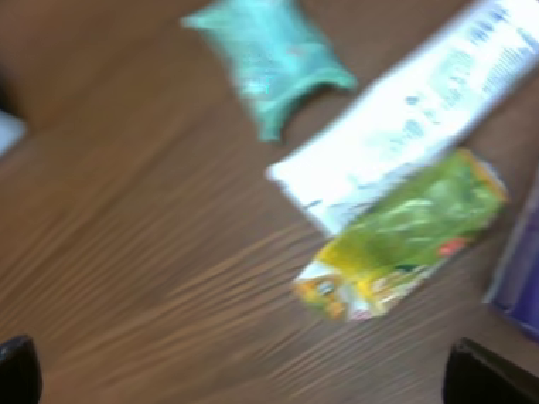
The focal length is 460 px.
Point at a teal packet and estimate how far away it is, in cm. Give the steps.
Location: (273, 48)
Opposite edges: (230, 76), (310, 22)
Size in pixels = √((310 - 230)² + (76 - 22)²) = 97 px
Physical size ≈ 7.2 cm
Distance from the camera = focal length × physical size / size in pixels = 460 × 7.2 / 97 = 34.1 cm
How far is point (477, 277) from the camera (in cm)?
30.0
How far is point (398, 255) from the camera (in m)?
0.279
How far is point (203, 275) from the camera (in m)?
0.375
